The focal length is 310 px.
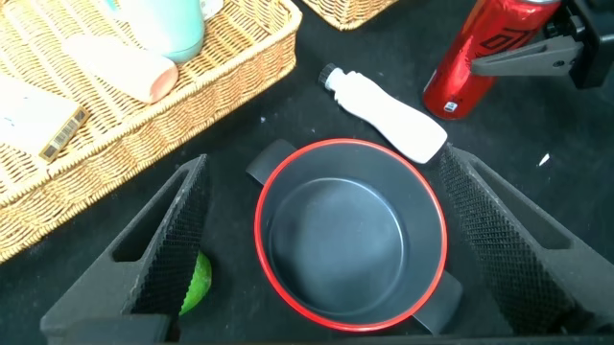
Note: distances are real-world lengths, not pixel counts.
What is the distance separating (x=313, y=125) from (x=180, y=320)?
22.8 centimetres

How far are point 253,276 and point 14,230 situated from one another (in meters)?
0.199

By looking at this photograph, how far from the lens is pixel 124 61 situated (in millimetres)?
308

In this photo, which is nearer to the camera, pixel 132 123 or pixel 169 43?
pixel 132 123

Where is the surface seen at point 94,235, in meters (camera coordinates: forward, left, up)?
(0.280, 0.188, -0.058)

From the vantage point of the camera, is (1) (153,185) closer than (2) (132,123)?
No

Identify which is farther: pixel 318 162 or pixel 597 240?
pixel 597 240

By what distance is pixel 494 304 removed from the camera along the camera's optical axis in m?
0.279

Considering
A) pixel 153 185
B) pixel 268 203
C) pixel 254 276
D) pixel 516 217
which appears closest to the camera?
pixel 516 217

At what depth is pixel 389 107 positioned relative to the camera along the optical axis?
322 millimetres

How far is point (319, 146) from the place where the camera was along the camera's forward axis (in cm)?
25.9

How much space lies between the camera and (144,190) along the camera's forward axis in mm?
301

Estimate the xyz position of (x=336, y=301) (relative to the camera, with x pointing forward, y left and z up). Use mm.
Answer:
(273, -31, -115)

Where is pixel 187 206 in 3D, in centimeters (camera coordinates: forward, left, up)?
(9.2, 3.4, -1.1)

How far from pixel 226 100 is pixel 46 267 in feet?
0.727

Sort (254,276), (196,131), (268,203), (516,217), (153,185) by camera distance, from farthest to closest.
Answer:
(196,131), (153,185), (254,276), (268,203), (516,217)

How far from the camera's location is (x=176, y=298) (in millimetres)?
84

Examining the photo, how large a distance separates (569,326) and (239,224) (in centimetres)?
25.5

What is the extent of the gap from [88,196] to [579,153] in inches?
20.69

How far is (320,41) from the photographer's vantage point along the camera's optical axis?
1.306 ft

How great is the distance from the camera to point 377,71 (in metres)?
0.385

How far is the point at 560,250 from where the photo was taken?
7.7 centimetres

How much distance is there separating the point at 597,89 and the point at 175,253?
0.538m
